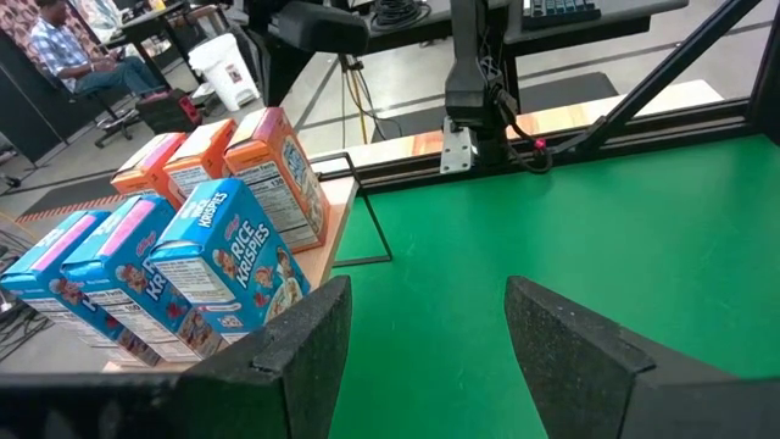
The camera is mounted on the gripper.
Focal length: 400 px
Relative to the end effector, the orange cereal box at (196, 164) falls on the left.
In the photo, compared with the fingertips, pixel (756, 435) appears lower.
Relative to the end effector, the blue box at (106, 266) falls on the left.
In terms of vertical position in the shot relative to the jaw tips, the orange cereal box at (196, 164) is further up.
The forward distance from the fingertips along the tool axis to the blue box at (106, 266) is 13.1 cm.
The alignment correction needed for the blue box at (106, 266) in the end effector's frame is 19.6 cm to the left and 5.7 cm down.
